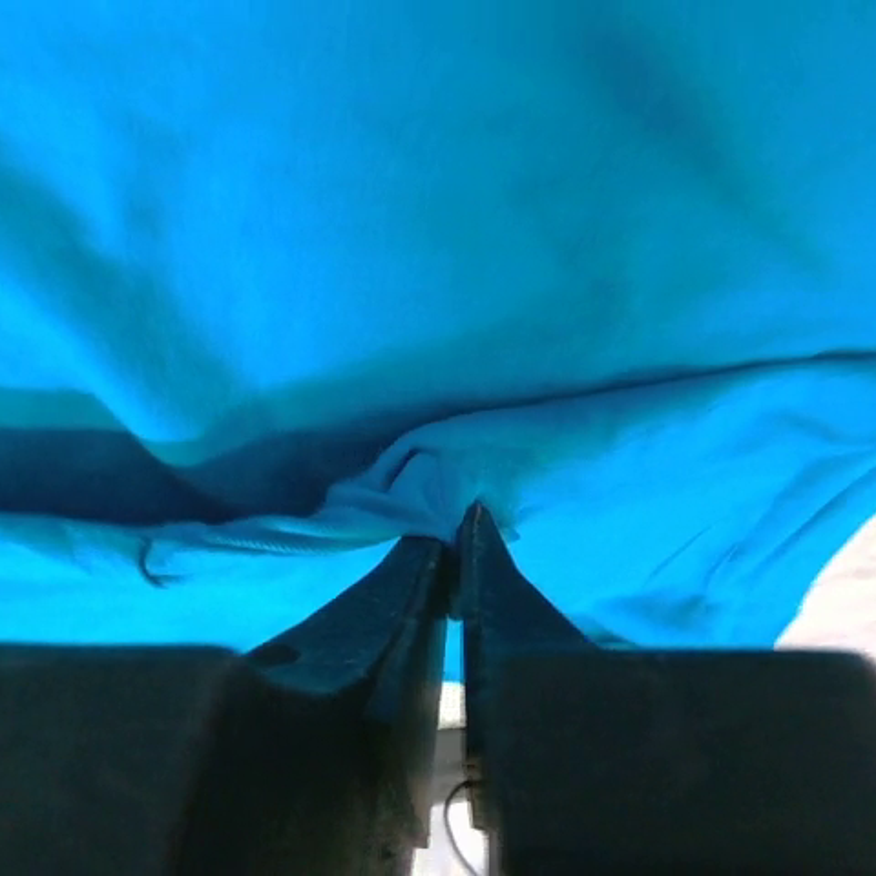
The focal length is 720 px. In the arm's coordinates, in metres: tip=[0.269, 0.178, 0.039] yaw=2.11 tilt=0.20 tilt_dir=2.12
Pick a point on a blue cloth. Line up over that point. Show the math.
Blue cloth: pixel (267, 283)
Going straight down, the gripper lands at: (442, 454)
Gap right in the image: about -0.027 m
Gap up in the image: about 0.046 m
Image right, in the arm's axes = (cos(yaw), sin(yaw)) = (cos(2.11), sin(2.11)) = (-0.513, 0.858)
Image up, in the arm's axes = (-sin(yaw), cos(yaw)) = (-0.858, -0.513)
Move = gap right * image right + gap up * image up = -0.027 * (-0.513, 0.858) + 0.046 * (-0.858, -0.513) = (-0.026, -0.047) m
Goal = tip + move = (0.269, 0.178) + (-0.026, -0.047) = (0.243, 0.131) m
Distance to move = sqrt((-0.026)^2 + (-0.047)^2) = 0.054 m
Lined up already (within 0.02 m)? 0.054 >= 0.02, so no
